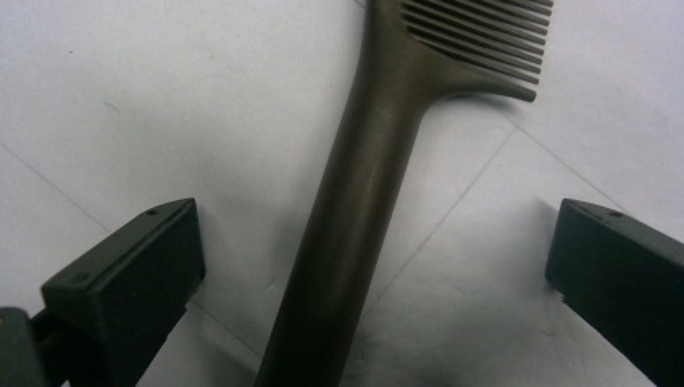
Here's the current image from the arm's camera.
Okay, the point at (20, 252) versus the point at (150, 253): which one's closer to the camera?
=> The point at (150, 253)
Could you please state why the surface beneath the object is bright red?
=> The surface is not bright red; it is white or pale grey.
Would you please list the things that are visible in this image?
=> A dark comb, gripper jaws and a pale surface.
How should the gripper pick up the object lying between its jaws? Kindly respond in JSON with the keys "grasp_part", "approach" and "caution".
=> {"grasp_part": "handle", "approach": "close the jaws across the narrow width of the handle", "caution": "avoid pressing on the thin teeth"}
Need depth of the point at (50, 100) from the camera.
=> 3.8 in
